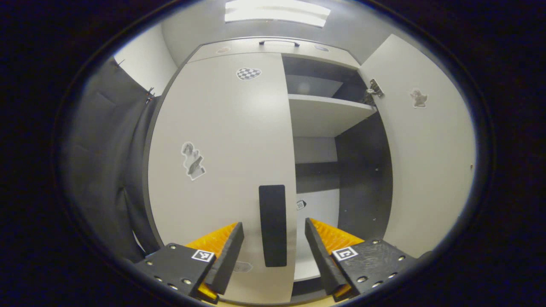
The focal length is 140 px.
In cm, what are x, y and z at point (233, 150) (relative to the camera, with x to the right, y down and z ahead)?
(-5.6, -0.8, 19.1)

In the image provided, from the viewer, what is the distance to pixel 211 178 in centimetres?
18.1

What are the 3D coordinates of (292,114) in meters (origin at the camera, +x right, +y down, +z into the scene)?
(0.053, -0.118, 0.330)

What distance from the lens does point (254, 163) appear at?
18.9cm

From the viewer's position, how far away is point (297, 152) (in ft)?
1.64

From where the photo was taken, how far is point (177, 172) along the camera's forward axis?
0.586 ft

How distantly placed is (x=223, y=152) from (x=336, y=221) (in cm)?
52.6

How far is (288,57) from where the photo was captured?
27.4cm

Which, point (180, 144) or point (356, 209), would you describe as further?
point (356, 209)

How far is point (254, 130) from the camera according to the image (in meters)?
0.20

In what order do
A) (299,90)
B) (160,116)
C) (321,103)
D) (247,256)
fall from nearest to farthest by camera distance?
(247,256), (160,116), (321,103), (299,90)

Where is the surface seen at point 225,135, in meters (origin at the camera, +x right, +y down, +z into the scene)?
(-0.070, -0.034, 0.196)

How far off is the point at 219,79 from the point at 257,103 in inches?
4.49

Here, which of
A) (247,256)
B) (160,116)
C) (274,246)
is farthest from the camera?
(160,116)

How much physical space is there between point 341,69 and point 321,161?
38.2 cm

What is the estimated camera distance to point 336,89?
0.42 metres

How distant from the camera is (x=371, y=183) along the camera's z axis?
30.1 cm

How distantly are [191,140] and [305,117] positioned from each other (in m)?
0.29

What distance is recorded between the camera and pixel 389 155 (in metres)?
0.23

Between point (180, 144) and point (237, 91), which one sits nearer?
point (180, 144)

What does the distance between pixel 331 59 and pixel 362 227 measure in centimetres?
58.2

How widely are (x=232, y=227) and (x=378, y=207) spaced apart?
359 mm
